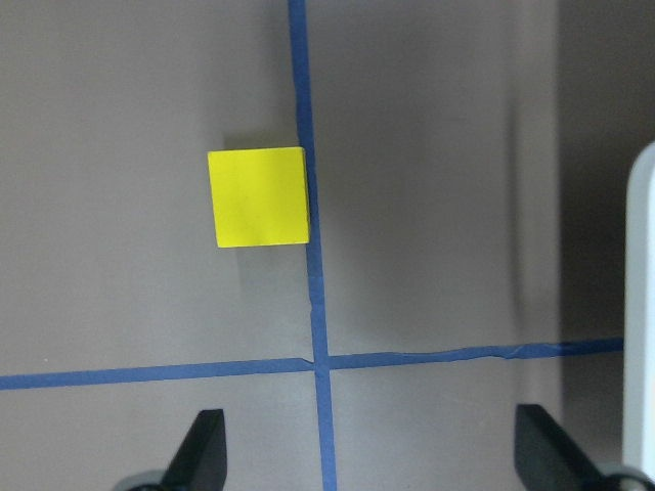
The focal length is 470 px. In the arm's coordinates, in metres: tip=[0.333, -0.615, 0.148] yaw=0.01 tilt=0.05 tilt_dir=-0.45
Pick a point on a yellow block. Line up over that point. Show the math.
Yellow block: at (258, 184)
Where the gripper would land: (339, 302)
Offset right in the picture: about -0.044 m
Offset up in the picture: about 0.078 m
Picture right, in the arm's axes = (cos(yaw), sin(yaw)) = (cos(0.01), sin(0.01)) = (1.000, 0.010)
Picture up, in the arm's axes = (-sin(yaw), cos(yaw)) = (-0.010, 1.000)
Move = offset right * picture right + offset up * picture up = -0.044 * (1.000, 0.010) + 0.078 * (-0.010, 1.000) = (-0.045, 0.078) m
New position = tip + move = (0.333, -0.615) + (-0.045, 0.078) = (0.288, -0.537) m
Distance to move = sqrt((-0.045)^2 + 0.078^2) = 0.090 m
Already lined up (within 0.02 m)? 0.090 >= 0.02, so no
